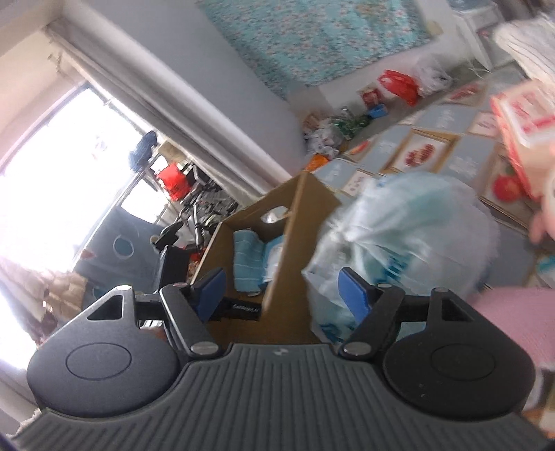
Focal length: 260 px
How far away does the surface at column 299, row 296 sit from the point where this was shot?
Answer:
approximately 12.8 in
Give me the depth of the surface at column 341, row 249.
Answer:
approximately 12.0 in
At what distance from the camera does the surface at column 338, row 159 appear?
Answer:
approximately 26.4 in
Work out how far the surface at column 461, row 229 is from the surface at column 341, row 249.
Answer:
approximately 5.7 in
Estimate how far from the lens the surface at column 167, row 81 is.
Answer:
approximately 54.3 in
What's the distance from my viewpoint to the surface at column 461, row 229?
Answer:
approximately 8.2 in
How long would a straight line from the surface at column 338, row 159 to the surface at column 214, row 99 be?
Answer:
approximately 44.5 in
